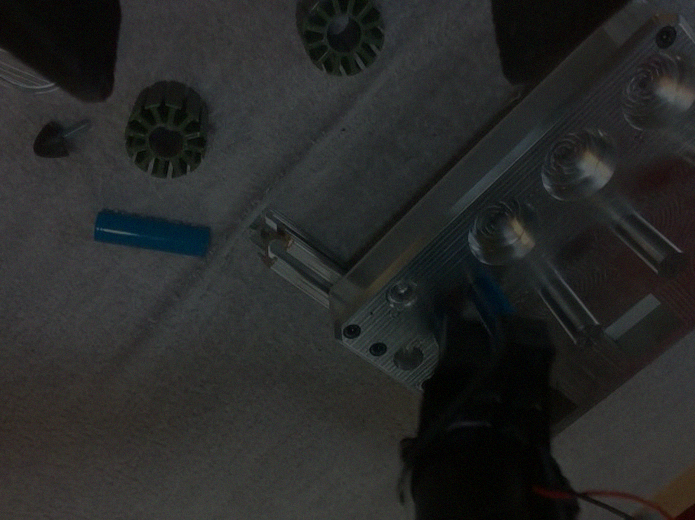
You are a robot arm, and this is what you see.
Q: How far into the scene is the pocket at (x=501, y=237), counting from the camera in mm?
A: Approximately 368 millimeters.
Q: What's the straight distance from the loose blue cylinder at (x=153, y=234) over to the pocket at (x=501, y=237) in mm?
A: I get 199 millimeters.
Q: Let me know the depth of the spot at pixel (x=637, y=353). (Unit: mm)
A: Maybe 427 millimeters.
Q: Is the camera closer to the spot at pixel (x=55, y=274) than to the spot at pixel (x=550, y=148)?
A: Nope.
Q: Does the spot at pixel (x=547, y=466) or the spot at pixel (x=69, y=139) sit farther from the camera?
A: The farther one is the spot at pixel (x=69, y=139).
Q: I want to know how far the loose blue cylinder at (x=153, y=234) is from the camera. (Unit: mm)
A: 388 millimeters from the camera.
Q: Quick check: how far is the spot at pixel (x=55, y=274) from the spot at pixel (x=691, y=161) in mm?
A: It comes to 371 millimeters.
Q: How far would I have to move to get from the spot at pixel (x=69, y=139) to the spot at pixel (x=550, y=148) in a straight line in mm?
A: I get 256 millimeters.
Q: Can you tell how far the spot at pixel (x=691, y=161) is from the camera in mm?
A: About 358 millimeters from the camera.
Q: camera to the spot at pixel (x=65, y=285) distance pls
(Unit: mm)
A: Maybe 412 millimeters.
